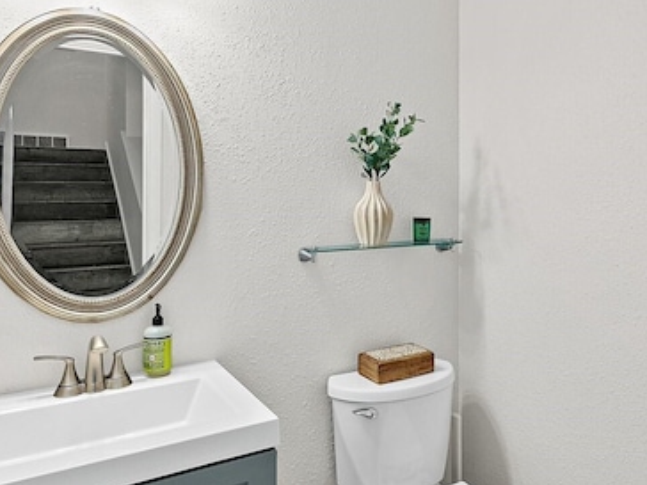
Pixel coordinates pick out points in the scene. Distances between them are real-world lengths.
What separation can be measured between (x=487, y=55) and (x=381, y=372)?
1.17 metres

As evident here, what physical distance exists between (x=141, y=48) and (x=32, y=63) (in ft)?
0.87

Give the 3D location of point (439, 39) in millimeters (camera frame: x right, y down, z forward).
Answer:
(441, -766, 2146)

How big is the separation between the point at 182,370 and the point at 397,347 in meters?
0.73

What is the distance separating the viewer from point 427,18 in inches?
83.2

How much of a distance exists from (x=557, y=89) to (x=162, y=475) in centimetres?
152

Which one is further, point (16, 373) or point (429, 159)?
point (429, 159)

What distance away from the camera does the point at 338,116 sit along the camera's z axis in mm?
1967

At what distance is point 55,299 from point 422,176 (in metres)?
1.23

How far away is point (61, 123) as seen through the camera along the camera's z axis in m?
1.63

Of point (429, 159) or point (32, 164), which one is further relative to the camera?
point (429, 159)

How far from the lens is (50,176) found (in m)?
1.62

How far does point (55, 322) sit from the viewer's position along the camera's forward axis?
1.63 meters

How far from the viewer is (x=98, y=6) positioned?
1.62 meters

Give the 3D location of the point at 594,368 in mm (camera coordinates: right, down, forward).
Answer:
(821, 381, 1726)

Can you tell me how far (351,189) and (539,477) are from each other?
1146mm

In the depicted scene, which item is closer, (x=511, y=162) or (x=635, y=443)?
(x=635, y=443)

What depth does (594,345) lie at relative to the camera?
172cm

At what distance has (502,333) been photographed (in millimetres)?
2061

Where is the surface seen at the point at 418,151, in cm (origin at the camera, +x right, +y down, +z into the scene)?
(35, -34, 213)

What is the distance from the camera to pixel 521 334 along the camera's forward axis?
6.49 ft
